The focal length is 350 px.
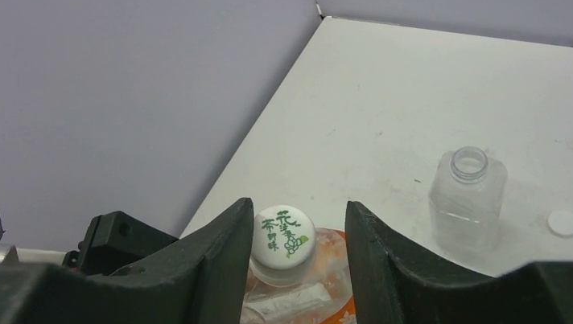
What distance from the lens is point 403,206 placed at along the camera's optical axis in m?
0.59

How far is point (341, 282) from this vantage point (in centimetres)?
18.4

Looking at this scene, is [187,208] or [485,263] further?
[187,208]

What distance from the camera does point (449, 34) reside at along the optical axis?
72.9 cm

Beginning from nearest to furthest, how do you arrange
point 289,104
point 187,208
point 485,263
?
1. point 485,263
2. point 187,208
3. point 289,104

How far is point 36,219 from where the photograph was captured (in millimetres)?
521

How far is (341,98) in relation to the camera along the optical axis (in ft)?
2.48

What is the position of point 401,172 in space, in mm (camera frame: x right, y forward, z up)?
(209, 622, -19)

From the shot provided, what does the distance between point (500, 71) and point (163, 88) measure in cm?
62.5

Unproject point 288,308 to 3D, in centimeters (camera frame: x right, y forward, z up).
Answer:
(0.1, 17.6, -7.4)

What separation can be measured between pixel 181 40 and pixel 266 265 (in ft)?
1.84

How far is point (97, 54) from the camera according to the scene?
516 millimetres

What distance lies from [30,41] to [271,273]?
1.558 ft

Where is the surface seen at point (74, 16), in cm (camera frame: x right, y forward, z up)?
(-28.3, 47.8, 19.5)

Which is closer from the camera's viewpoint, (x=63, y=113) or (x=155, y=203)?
(x=63, y=113)

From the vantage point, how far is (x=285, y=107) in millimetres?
806

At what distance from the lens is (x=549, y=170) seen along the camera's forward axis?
0.53 m

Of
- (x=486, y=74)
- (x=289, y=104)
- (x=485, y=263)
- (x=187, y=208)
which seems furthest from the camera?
(x=289, y=104)

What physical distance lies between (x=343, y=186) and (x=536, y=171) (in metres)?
0.32

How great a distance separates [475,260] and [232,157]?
1.698 feet

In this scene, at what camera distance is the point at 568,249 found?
1.542ft

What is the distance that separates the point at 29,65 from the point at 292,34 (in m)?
0.56
